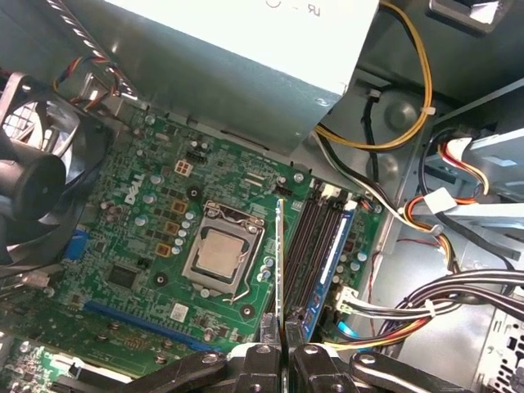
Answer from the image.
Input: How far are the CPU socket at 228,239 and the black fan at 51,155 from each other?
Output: About 5.4 inches
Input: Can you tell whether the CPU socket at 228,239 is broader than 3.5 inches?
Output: No
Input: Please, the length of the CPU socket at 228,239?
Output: About 2.8 inches
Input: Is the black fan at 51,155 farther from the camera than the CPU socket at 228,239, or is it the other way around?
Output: The CPU socket
